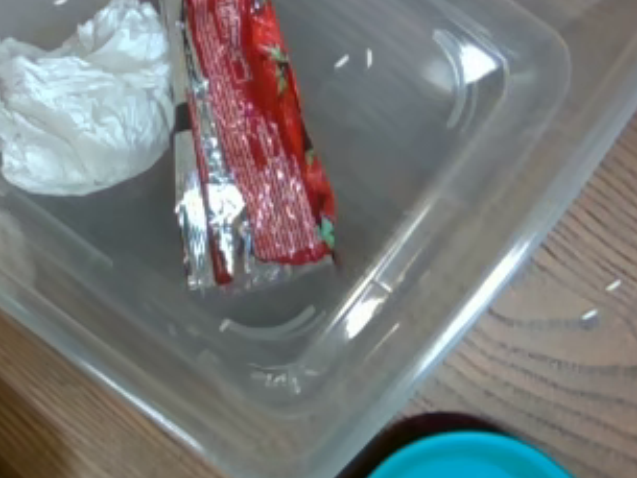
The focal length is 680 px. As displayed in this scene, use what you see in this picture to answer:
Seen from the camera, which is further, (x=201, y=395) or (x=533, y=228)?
(x=201, y=395)

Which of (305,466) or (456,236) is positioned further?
(456,236)

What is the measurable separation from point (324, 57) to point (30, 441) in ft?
0.699

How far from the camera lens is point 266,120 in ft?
0.791

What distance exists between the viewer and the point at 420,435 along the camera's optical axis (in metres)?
0.298

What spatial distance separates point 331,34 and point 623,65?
117 mm

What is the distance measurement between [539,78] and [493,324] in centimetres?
10.2

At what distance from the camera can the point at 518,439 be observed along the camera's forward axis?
30.1 cm

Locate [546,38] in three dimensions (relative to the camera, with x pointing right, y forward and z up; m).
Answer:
(0.089, 0.300, 0.080)

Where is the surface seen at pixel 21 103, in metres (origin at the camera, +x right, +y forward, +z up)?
(-0.106, 0.232, 0.050)

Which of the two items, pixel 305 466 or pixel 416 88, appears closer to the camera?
pixel 305 466

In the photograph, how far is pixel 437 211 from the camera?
0.971ft

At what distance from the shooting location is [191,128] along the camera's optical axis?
0.791ft

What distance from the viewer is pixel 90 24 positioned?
0.245 metres

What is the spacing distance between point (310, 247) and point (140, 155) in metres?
0.073

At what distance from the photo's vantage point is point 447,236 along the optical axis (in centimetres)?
29.7

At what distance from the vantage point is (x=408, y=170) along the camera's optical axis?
29.5cm

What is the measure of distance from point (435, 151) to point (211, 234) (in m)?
0.106

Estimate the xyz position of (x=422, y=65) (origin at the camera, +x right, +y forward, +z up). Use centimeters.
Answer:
(4.1, 29.6, 7.1)

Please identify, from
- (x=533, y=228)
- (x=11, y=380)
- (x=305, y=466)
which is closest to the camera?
(x=305, y=466)

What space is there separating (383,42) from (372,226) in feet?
0.249

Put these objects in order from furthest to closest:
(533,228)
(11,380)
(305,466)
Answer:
(11,380) > (533,228) > (305,466)

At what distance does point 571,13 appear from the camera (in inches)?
11.85
